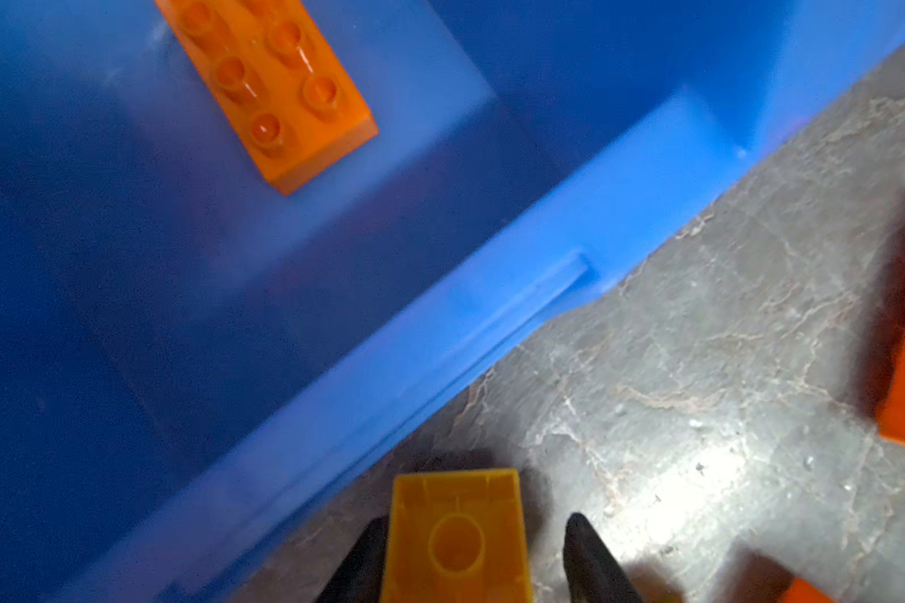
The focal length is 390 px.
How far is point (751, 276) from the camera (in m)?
0.112
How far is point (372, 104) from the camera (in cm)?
10.9
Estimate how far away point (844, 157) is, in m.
0.115
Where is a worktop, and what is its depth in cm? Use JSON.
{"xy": [734, 345], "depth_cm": 11.1}
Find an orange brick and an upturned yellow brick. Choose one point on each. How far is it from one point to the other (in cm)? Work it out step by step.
Orange brick: at (266, 73), depth ≈ 9.9 cm
Upturned yellow brick: at (455, 561), depth ≈ 8.1 cm
Gap across the image ≈ 11.7 cm
Depth gap = 9.9 − 8.1 = 1.8 cm
Straight-line distance = √(gap across the image² + depth gap²) = √(11.7² + 1.8²) = 11.8 cm
